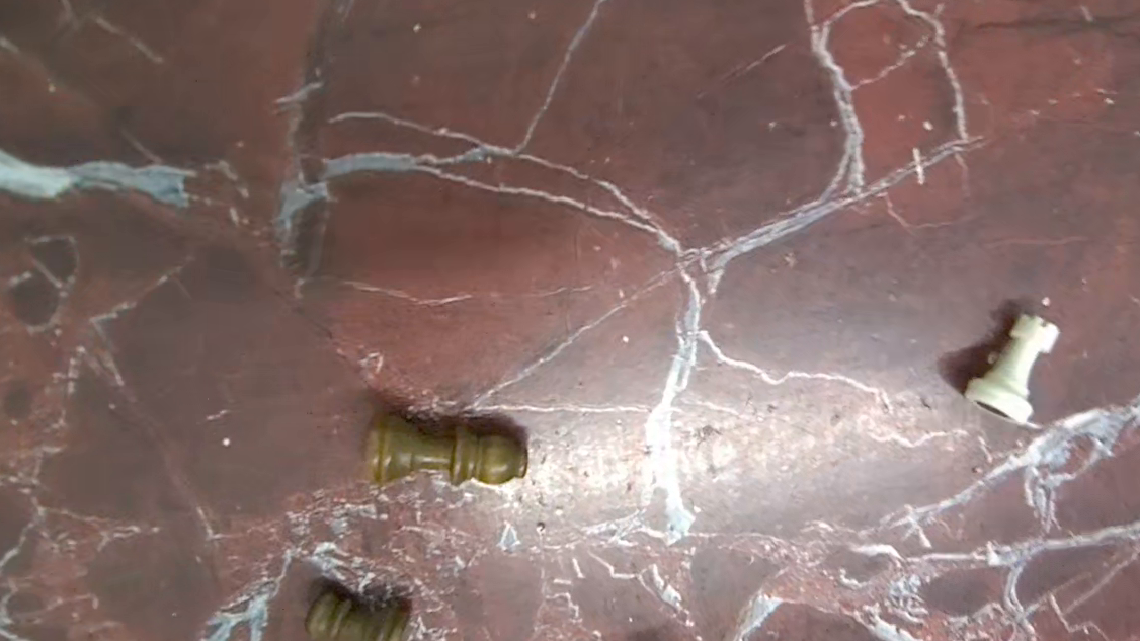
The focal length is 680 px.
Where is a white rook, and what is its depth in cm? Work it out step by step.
Position in the image: (1012, 364)
Edge pixels: (992, 412), (1038, 315)
Size in pixels = √((1038 − 992)² + (412 − 315)²) = 107 px
Physical size ≈ 3.0 cm
Depth = focal length × physical size / size in pixels = 680 × 3.0 / 107 = 19.1 cm
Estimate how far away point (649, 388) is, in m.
0.196
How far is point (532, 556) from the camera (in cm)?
20.5
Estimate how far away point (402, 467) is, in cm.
18.0
